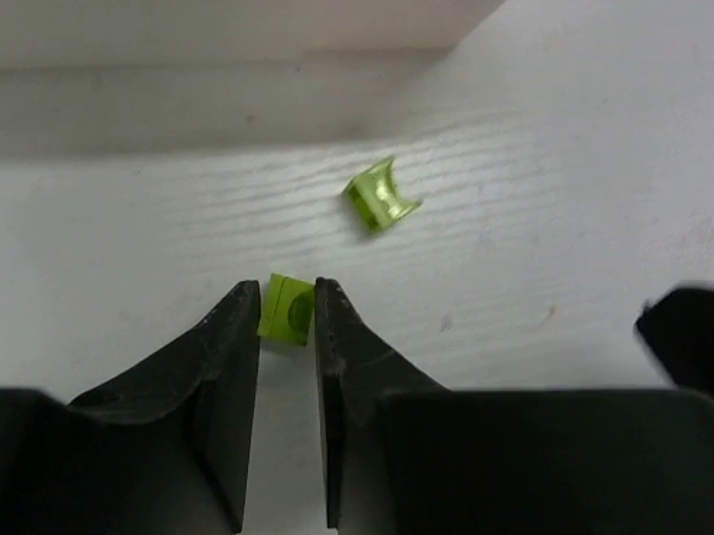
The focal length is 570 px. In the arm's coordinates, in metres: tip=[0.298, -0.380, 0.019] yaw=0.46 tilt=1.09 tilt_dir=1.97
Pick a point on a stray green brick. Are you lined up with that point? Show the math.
Stray green brick: pixel (290, 297)
Where the gripper would land, going straight down: (295, 292)
Gap right in the picture ≈ -0.002 m
Gap up in the picture ≈ -0.001 m
Picture right, in the arm's axes = (cos(yaw), sin(yaw)) = (cos(0.46), sin(0.46)) = (0.896, 0.444)
Picture up, in the arm's axes = (-sin(yaw), cos(yaw)) = (-0.444, 0.896)
Move = gap right × picture right + gap up × picture up = -0.002 × (0.896, 0.444) + (-0.001) × (-0.444, 0.896) = (-0.001, -0.002) m
New position = tip + move = (0.298, -0.380) + (-0.001, -0.002) = (0.297, -0.382) m
Distance to move = √((-0.001)² + (-0.002)²) = 0.002 m
Lined up (within 0.02 m)? 0.002 < 0.02, so yes
